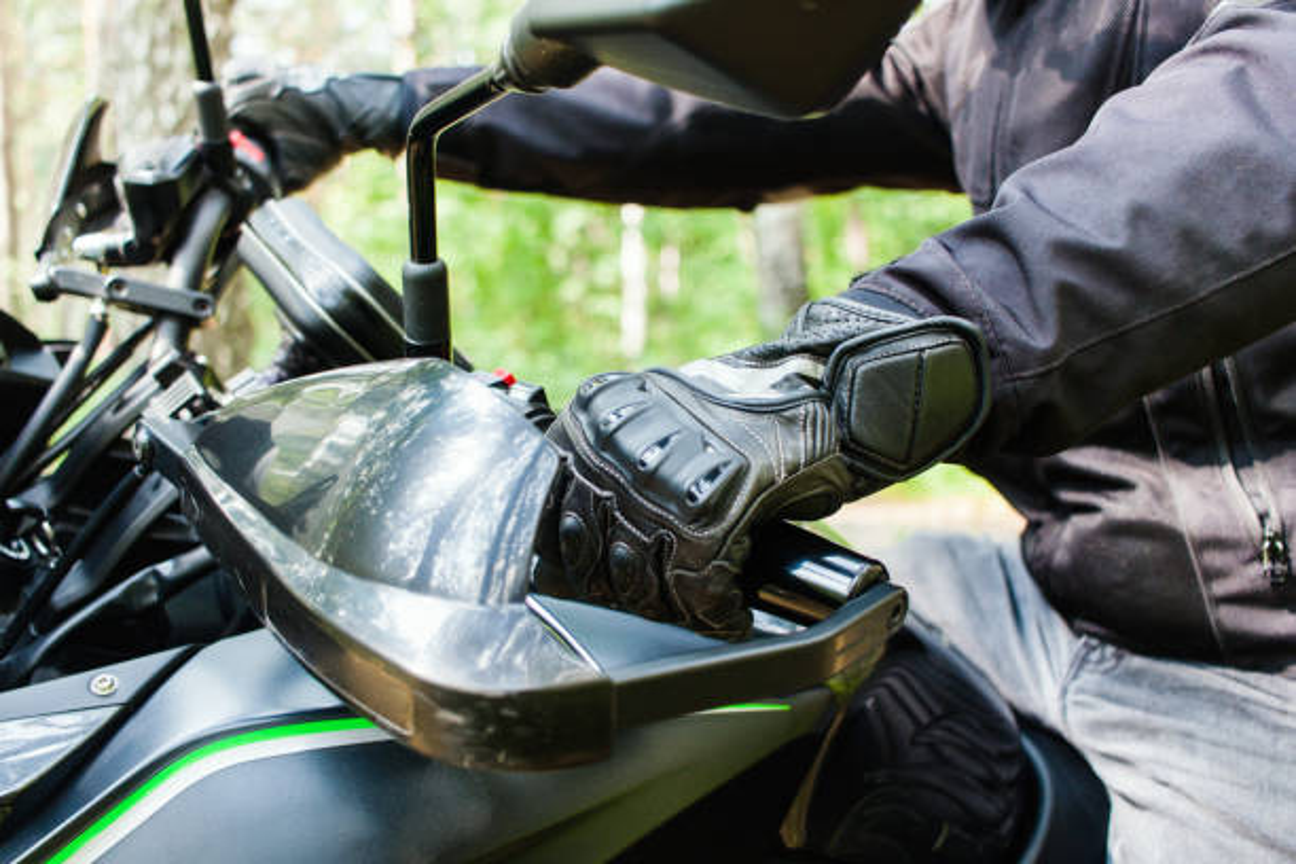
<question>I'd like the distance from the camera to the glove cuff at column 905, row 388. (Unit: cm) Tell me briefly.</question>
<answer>Roughly 79.9 centimetres.</answer>
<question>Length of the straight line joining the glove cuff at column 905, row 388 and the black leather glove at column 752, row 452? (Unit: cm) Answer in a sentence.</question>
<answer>I get 9.2 centimetres.</answer>
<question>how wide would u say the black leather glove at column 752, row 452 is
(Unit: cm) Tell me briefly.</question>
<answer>Maybe 13.3 centimetres.</answer>
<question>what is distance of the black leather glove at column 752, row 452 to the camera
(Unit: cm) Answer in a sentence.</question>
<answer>Its depth is about 76.6 centimetres.</answer>
